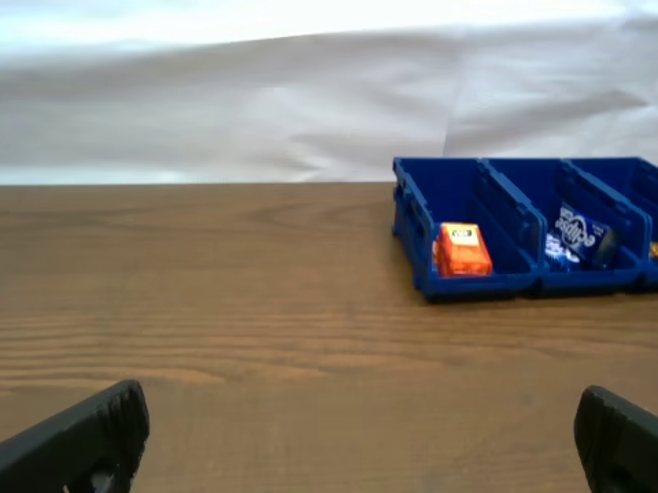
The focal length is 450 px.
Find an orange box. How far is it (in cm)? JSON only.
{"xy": [461, 252], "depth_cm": 39.0}
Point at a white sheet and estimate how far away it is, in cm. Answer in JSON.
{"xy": [147, 91], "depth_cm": 52.8}
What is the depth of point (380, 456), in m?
0.275
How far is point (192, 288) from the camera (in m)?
0.410
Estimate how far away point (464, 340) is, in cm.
36.7
